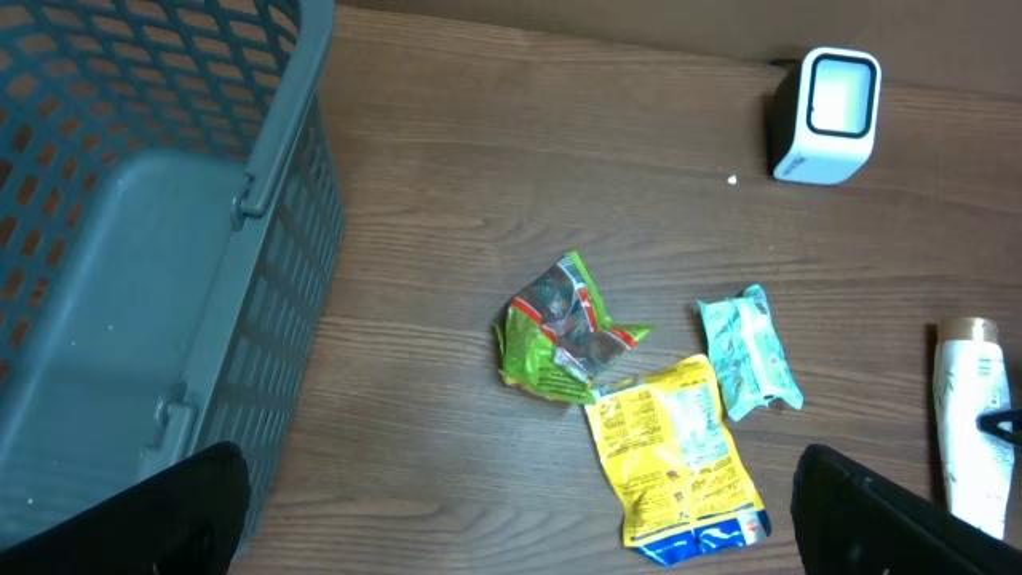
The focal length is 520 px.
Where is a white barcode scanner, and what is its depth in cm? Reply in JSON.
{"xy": [824, 104], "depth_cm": 54.7}
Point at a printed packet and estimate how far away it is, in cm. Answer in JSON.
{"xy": [562, 341], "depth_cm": 47.3}
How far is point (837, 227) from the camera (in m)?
0.59
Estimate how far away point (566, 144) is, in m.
0.59
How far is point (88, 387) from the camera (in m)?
0.45
